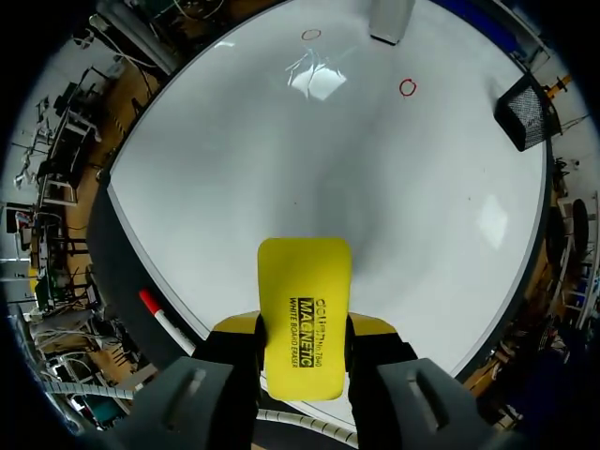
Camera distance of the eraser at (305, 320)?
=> roughly 0.097 meters
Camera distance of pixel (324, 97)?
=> roughly 0.169 meters
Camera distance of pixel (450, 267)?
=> roughly 0.150 meters
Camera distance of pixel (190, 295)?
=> roughly 0.176 meters
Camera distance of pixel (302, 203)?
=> roughly 0.167 meters
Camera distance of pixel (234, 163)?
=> roughly 0.175 meters
